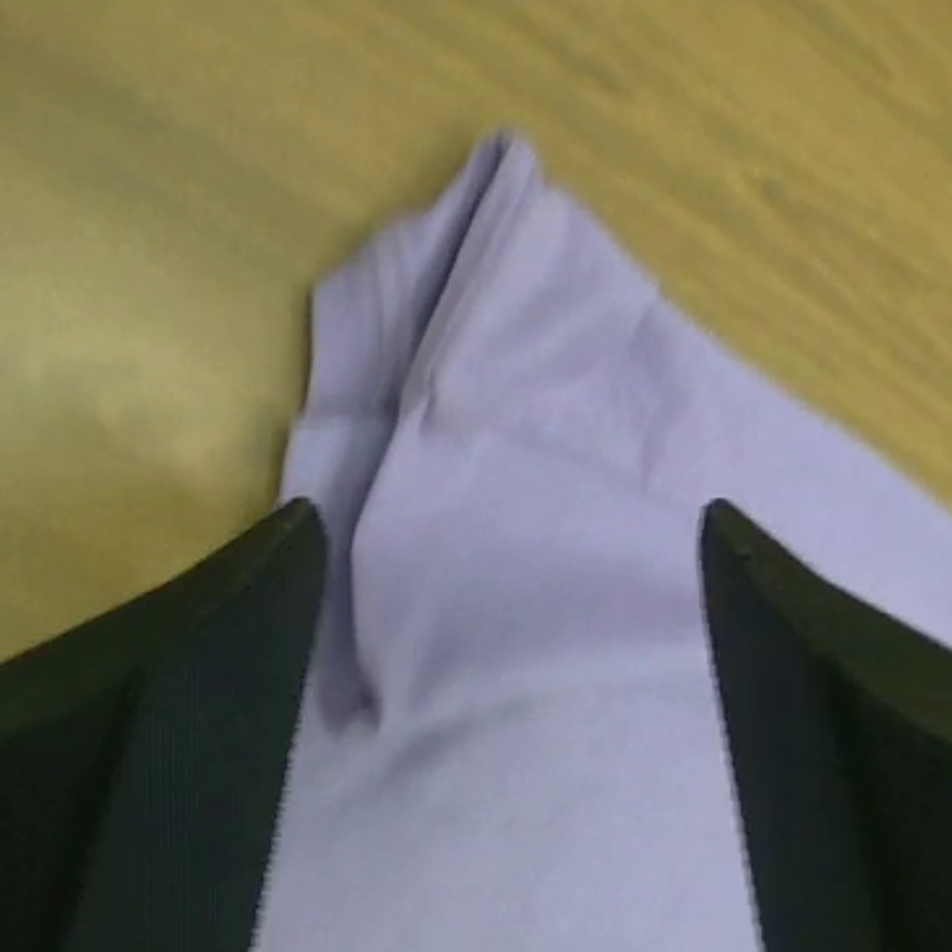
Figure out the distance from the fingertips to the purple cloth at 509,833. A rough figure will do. about 19cm
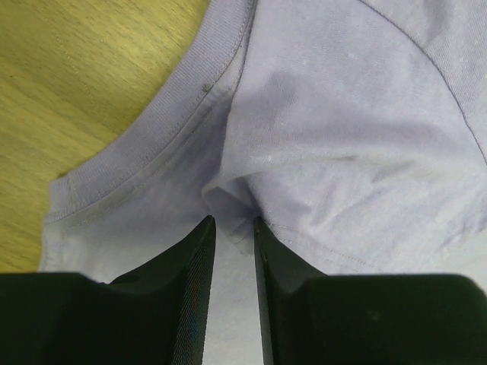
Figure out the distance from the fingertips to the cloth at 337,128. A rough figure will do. about 7cm
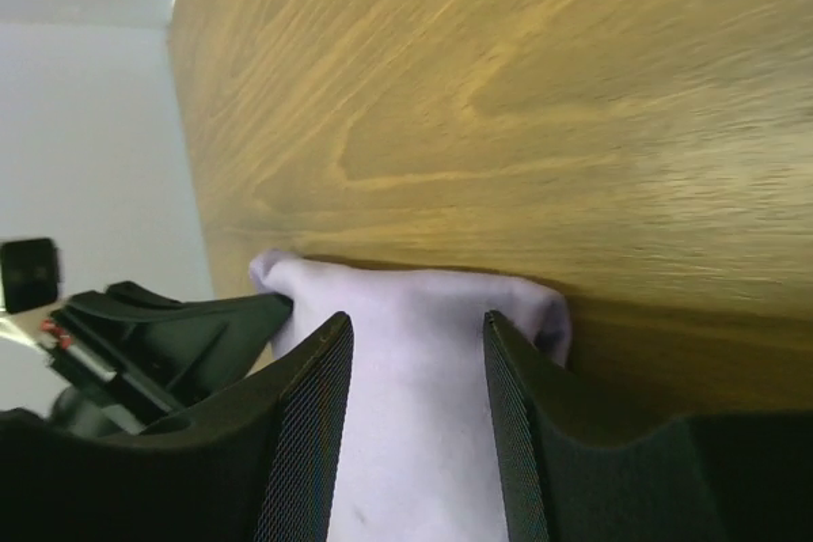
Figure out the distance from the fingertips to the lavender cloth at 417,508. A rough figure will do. about 8cm
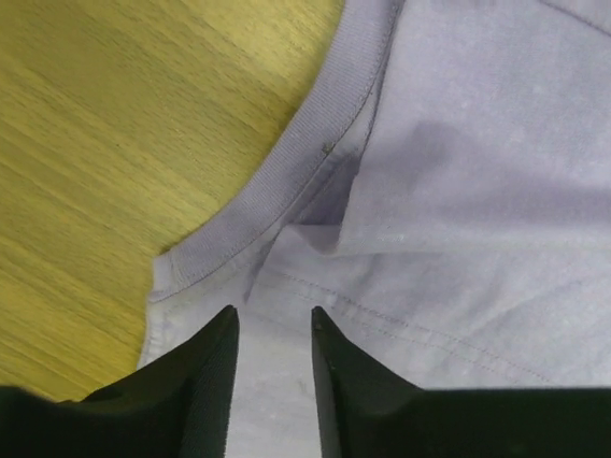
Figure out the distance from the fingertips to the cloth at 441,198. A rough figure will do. about 8cm
